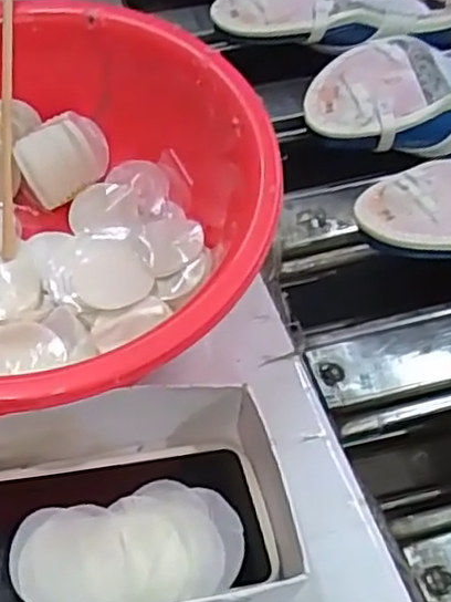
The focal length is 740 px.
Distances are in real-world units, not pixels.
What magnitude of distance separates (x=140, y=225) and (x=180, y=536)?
0.21 meters

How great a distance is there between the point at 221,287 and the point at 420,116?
0.29m

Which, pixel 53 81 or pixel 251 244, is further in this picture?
pixel 53 81

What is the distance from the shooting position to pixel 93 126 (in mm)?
508

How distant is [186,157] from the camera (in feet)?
1.58

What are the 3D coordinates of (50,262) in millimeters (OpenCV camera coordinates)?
(-111, -24, 463)

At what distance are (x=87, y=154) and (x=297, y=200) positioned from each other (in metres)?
0.17

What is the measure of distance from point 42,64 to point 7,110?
0.04 metres

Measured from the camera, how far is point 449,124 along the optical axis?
59.2 cm

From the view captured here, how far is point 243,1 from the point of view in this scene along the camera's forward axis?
64.5cm

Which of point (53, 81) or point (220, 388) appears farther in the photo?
point (53, 81)

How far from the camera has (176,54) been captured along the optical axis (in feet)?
1.50

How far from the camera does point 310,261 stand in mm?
561

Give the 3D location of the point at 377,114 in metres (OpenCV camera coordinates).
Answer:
(0.111, -0.138, 0.566)

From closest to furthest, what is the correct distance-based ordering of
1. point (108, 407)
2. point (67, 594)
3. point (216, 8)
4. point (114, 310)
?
point (67, 594) → point (108, 407) → point (114, 310) → point (216, 8)

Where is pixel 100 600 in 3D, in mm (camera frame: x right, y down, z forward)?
(-58, 138, 341)

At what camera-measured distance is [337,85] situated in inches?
22.83

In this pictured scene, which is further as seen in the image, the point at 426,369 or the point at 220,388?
the point at 426,369

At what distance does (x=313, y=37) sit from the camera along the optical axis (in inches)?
24.97

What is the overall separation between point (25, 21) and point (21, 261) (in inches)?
6.19

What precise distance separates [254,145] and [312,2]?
28.2cm

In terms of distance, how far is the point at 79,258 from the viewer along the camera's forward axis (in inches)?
18.09

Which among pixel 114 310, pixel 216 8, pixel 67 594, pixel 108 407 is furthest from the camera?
pixel 216 8
